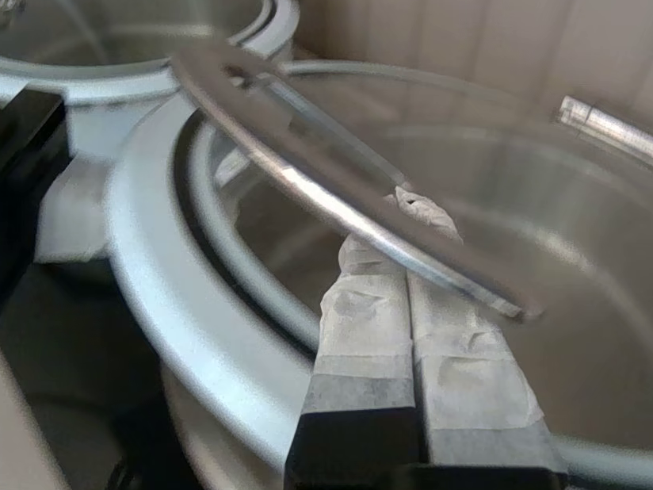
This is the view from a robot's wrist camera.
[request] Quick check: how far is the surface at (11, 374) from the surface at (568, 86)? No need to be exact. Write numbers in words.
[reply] Four hundred eighty-four millimetres.
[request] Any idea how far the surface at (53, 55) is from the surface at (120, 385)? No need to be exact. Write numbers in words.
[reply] Four hundred thirteen millimetres.
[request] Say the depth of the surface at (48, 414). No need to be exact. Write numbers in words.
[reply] Three hundred forty-one millimetres.
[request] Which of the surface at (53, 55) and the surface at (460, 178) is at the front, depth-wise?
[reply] The surface at (460, 178).
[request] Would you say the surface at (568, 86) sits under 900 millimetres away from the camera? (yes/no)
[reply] Yes.
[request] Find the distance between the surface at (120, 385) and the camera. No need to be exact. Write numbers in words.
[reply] Three hundred fifty-three millimetres.
